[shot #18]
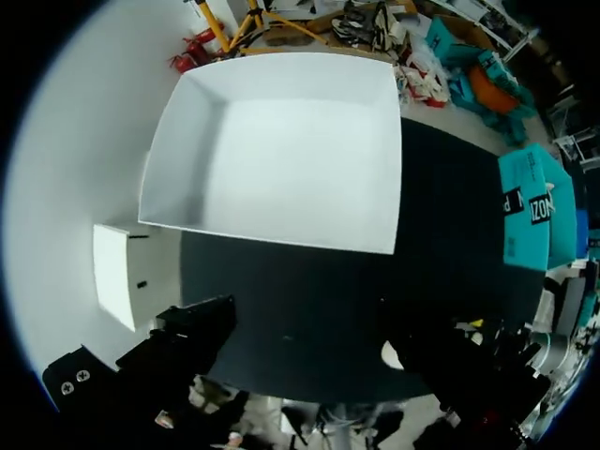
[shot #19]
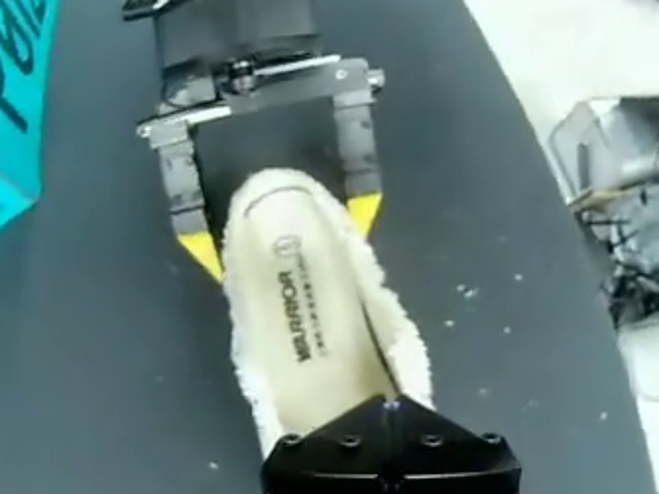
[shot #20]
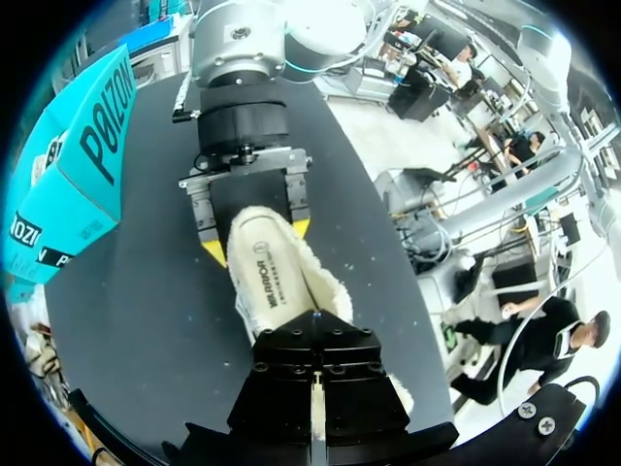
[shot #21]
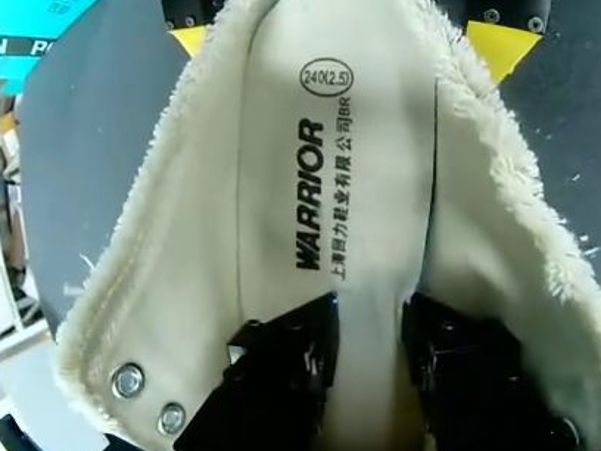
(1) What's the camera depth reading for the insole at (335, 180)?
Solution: 3.7 inches.
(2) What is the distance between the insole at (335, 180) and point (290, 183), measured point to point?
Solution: 0.6 inches.
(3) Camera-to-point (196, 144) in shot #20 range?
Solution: 10.0 inches.
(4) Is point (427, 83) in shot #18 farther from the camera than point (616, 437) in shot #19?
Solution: Yes.
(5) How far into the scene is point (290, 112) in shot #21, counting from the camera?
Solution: 3.6 inches.
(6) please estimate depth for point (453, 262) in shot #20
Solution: 36.9 inches.
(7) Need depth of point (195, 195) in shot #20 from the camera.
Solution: 6.8 inches.
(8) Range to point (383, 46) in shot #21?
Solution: 2.9 inches.
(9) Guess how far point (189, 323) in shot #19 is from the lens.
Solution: 9.9 inches.
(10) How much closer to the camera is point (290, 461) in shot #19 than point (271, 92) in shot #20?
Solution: 2.1 inches.
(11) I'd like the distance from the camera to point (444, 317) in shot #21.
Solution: 3.1 inches.
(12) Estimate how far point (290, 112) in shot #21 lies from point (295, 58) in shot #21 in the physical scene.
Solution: 0.7 inches.
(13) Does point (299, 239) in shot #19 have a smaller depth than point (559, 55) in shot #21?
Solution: No.
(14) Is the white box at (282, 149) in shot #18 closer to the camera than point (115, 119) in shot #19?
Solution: No.
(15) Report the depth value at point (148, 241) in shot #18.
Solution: 27.4 inches.
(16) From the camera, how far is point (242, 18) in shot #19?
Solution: 5.9 inches.
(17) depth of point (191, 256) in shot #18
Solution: 14.7 inches.
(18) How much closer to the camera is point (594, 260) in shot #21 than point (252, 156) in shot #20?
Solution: 2.7 inches.
